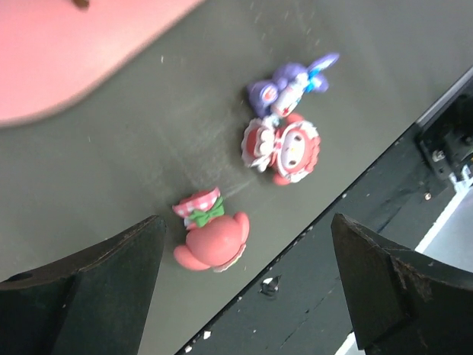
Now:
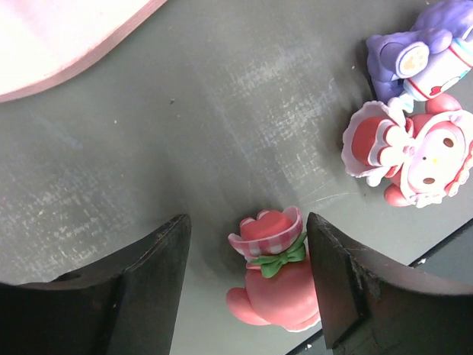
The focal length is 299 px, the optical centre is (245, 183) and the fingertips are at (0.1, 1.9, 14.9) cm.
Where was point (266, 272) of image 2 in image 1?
[199, 222]
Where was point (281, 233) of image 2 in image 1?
[206, 196]
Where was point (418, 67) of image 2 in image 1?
[273, 97]
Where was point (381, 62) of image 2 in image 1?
[254, 97]
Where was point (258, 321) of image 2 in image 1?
[201, 266]
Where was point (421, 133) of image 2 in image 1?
[283, 135]
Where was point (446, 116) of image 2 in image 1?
[295, 124]
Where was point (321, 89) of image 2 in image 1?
[223, 116]
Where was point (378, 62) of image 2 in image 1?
[253, 97]
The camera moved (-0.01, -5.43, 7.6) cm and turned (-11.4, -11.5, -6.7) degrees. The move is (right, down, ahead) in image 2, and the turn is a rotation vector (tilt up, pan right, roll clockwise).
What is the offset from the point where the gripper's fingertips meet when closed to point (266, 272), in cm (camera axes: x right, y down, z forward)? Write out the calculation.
In image 1: (199, 222)
Lens distortion: small
Corrected for the turn = (199, 222) rotated by (11.4, 11.5, 6.7) degrees = (259, 160)
Parallax in y = 160 − 272 = -112 px
Pixels from centre = 160 − 183 = -23 px
Depth = (focal length × move down − pixels from centre × move ahead) ÷ parallax = (299 × (-5.43) − (-23) × 7.6) ÷ (-112) = (-1623.57 − (-174.8)) ÷ (-112) = -1448.77 ÷ (-112) = 12.9 cm
Right of the camera = (x − centre x) × depth ÷ focal length = (266 − 245) × 12.9 ÷ 299 = 0.9 cm
Down from the camera = (y − centre y) × depth ÷ focal length = (272 − 183) × 12.9 ÷ 299 = 3.8 cm
Offset = (right, down, depth) − fingertips = (0.9, 3.8, 12.9) − (0.1, 1.9, 14.9) = (0.8, 1.9, -2.0) cm
Would the fingertips close on that exact spot? maybe
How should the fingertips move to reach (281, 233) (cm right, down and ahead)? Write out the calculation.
In image 1: (206, 196)
Lens distortion: small
Corrected for the turn = (206, 196) rotated by (11.4, 11.5, 6.7) degrees = (268, 135)
Parallax in y = 135 − 233 = -98 px
Pixels from centre = 135 − 183 = -48 px
Depth = (focal length × move down − pixels from centre × move ahead) ÷ parallax = (299 × (-5.43) − (-48) × 7.6) ÷ (-98) = (-1623.57 − (-364.8)) ÷ (-98) = -1258.77 ÷ (-98) = 12.8 cm
Right of the camera = (x − centre x) × depth ÷ focal length = (281 − 245) × 12.8 ÷ 299 = 1.5 cm
Down from the camera = (y − centre y) × depth ÷ focal length = (233 − 183) × 12.8 ÷ 299 = 2.1 cm
Offset = (right, down, depth) − fingertips = (1.5, 2.1, 12.8) − (0.1, 1.9, 14.9) = (1.4, 0.2, -2.1) cm
Would the fingertips close on that exact spot? maybe
